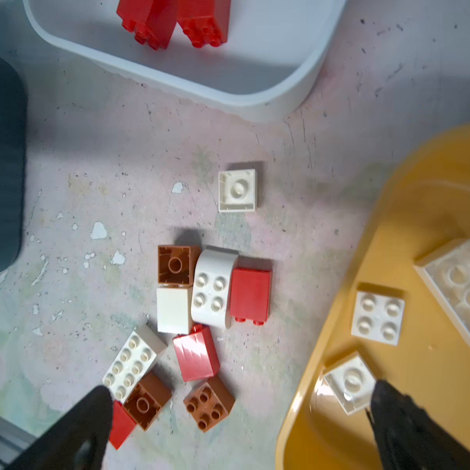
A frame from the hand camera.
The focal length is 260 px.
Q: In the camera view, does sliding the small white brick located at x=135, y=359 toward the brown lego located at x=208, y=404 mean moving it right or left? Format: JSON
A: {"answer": "right"}
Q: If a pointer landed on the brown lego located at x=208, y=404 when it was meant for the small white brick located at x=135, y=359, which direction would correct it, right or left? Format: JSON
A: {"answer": "left"}
